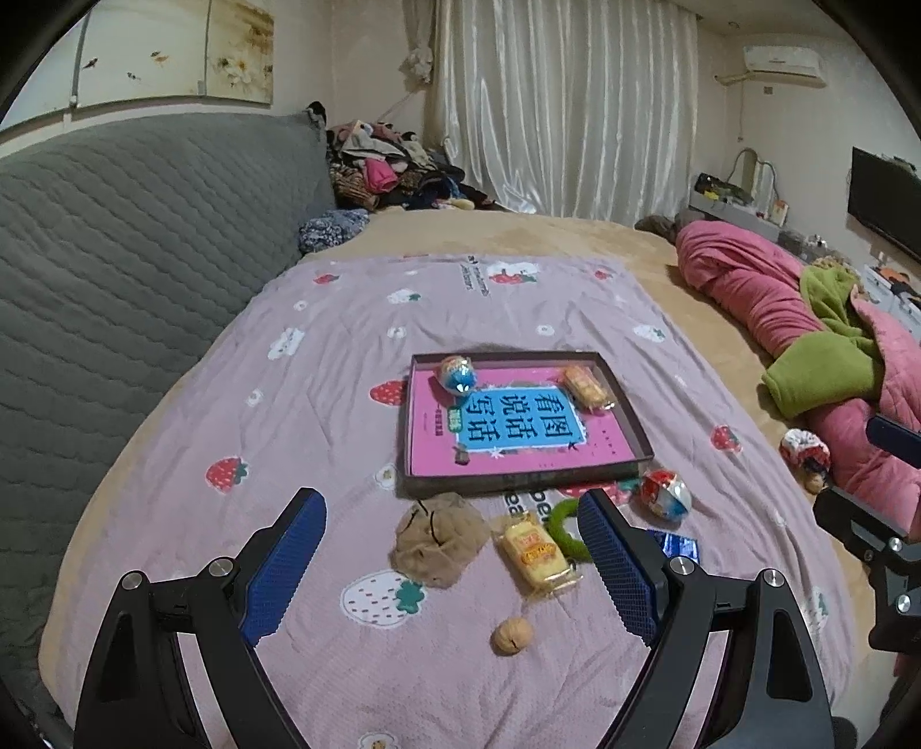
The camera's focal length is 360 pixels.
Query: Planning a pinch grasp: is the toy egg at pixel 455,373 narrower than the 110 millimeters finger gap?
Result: Yes.
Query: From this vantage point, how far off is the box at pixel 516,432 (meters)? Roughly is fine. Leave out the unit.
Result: 0.46
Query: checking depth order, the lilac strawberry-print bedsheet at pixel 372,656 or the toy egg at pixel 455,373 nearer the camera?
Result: lilac strawberry-print bedsheet
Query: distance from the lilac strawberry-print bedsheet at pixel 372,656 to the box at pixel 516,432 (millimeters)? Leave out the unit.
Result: 318
